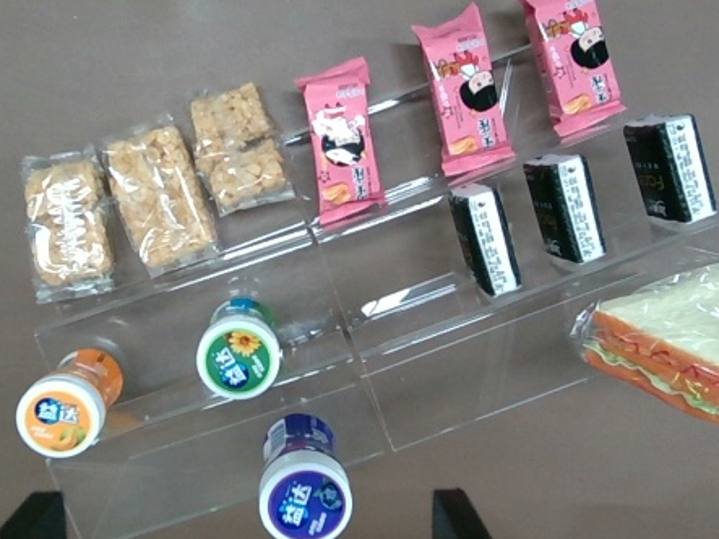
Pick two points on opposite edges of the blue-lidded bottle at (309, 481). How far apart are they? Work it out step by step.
Actual size: about 5.2 cm
Opposite edges: (260, 481), (349, 481)
Apparent size = 349 - 260 = 89 px
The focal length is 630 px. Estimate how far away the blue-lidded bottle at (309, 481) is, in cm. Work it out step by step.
Depth = focal length * actual size / apparent size = 630 * 5.2 / 89 = 36.8 cm
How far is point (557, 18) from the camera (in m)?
0.485
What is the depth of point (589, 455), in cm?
61.6
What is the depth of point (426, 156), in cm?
56.1
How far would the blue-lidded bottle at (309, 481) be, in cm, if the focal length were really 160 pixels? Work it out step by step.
Depth = focal length * actual size / apparent size = 160 * 5.2 / 89 = 9.3 cm
